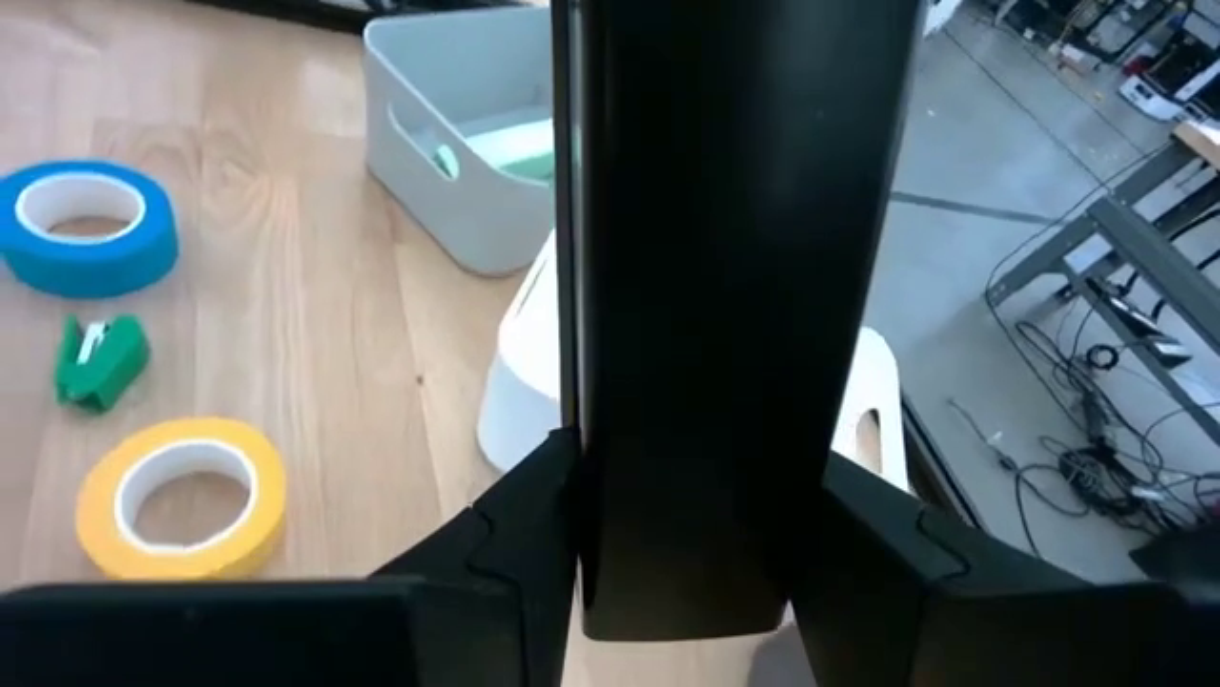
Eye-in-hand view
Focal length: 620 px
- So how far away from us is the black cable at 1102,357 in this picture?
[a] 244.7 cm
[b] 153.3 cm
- [a]
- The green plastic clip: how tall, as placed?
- 1.5 cm.
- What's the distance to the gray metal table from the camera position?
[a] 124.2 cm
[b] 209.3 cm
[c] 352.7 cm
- [b]
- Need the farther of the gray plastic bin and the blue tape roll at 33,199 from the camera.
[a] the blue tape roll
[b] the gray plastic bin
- [b]
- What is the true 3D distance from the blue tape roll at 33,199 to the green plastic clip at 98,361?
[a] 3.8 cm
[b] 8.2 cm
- [b]
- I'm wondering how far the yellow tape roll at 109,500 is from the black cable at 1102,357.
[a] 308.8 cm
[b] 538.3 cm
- [a]
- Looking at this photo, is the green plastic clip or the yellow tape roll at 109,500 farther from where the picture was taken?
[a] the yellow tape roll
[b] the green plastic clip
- [b]
